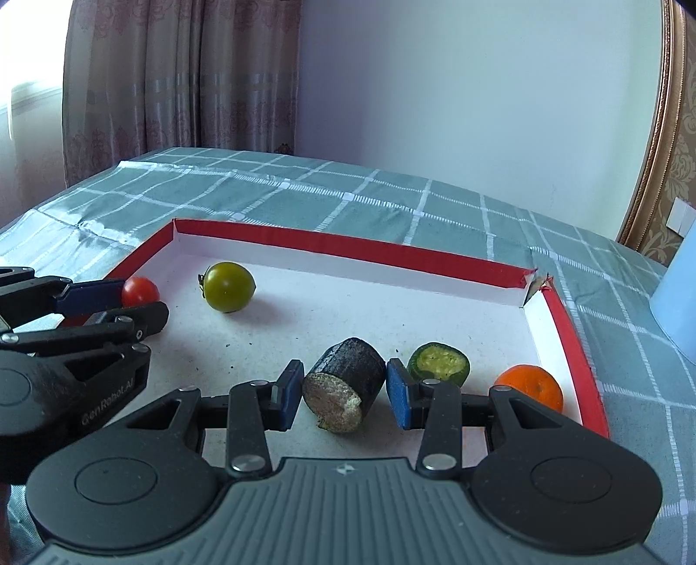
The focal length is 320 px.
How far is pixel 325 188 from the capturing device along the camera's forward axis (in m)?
0.42

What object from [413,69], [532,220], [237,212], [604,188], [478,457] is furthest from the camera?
[413,69]

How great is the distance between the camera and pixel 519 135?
30.52 inches

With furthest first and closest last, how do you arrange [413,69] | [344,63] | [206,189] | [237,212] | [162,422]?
[344,63], [413,69], [206,189], [237,212], [162,422]

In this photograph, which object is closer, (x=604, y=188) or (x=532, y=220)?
(x=532, y=220)

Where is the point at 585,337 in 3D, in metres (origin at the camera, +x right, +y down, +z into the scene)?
(0.211, 0.042, 0.227)

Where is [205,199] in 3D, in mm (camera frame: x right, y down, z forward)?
(-174, -113, 372)

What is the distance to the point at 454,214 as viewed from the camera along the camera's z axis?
0.41 m

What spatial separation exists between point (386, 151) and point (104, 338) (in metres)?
1.09

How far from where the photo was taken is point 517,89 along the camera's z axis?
707 mm

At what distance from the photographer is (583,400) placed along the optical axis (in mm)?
147

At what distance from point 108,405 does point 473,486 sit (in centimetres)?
10.6

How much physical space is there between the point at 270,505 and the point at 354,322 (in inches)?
6.94

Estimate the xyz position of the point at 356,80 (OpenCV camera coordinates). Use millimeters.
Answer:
(42, -727, 967)

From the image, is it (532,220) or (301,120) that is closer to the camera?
(532,220)

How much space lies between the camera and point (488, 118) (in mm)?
805

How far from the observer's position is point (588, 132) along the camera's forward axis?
639mm

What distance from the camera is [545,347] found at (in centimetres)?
20.2

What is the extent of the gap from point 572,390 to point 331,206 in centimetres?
31.5

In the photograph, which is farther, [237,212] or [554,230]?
[554,230]

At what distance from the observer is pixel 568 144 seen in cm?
69.6

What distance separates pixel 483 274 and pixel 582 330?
11.4 cm

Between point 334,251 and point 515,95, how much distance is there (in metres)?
0.86
